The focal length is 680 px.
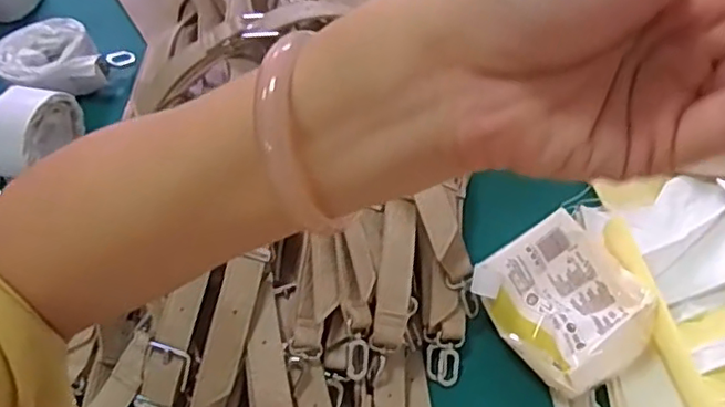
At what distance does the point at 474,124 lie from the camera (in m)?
0.168

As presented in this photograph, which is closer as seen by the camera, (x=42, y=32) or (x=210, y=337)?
(x=210, y=337)

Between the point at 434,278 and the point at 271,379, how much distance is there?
147mm

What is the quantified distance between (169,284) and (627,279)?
396 millimetres

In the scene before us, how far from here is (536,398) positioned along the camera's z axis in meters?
0.517

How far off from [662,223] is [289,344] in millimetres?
345

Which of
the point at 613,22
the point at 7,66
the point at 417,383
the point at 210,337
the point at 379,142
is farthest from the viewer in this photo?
the point at 7,66

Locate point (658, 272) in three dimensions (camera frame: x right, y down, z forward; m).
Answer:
(0.255, 0.060, 0.571)

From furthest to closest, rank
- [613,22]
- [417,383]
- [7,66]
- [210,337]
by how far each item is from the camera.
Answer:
[7,66] > [417,383] > [210,337] > [613,22]

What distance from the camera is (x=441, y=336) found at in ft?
1.709

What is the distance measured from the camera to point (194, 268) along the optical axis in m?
0.260

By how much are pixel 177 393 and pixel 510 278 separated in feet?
0.860

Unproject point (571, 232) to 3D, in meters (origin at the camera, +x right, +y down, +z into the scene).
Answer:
(0.168, 0.023, 0.535)

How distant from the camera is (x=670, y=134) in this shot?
0.166 meters

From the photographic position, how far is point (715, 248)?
567 mm

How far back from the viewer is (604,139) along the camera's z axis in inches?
6.69

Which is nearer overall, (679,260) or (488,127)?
(488,127)

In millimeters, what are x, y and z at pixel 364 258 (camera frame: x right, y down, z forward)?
(2, 41, 501)

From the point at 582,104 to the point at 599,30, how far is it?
0.021 m

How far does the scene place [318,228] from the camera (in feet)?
0.721

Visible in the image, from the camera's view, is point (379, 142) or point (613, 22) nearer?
point (613, 22)

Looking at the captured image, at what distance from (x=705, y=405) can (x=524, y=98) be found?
420 mm

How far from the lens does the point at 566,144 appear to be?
168 mm
